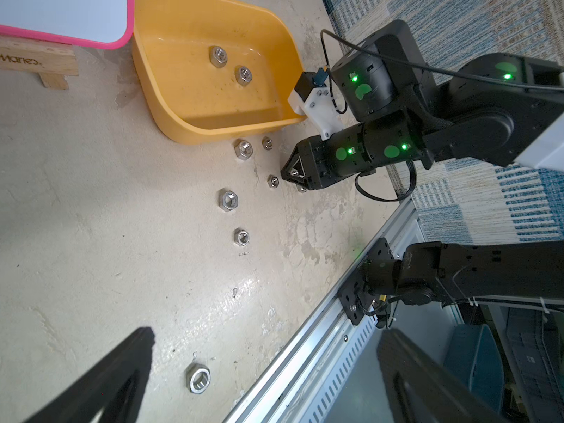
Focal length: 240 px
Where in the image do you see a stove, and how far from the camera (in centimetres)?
Stove not found.
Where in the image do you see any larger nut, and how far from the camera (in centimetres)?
(198, 378), 27 cm
